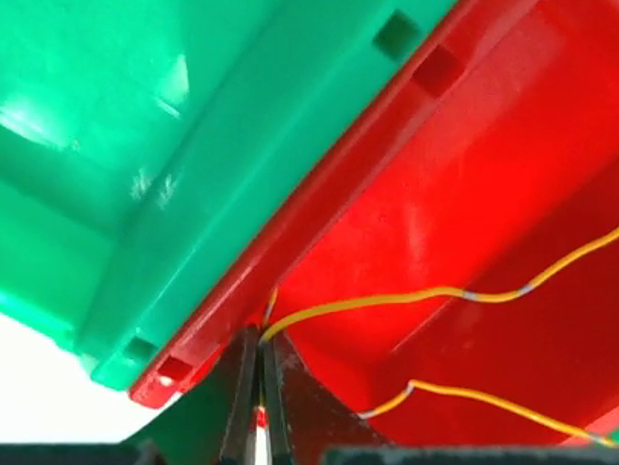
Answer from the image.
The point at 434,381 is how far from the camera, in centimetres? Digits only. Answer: 23.6
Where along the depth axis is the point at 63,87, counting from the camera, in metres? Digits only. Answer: 0.187
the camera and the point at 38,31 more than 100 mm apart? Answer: yes
